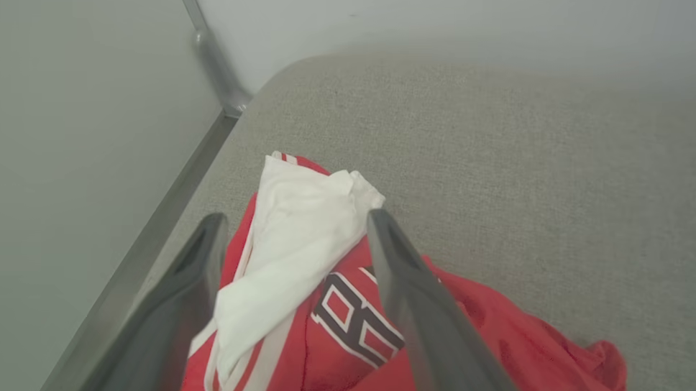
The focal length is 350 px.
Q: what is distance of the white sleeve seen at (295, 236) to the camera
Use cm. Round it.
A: 20
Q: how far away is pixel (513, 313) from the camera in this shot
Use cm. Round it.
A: 21
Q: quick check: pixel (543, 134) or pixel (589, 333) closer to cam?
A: pixel (589, 333)
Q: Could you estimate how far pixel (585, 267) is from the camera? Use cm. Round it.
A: 25
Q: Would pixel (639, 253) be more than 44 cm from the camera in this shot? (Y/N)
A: N
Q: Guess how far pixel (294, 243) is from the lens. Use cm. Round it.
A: 20
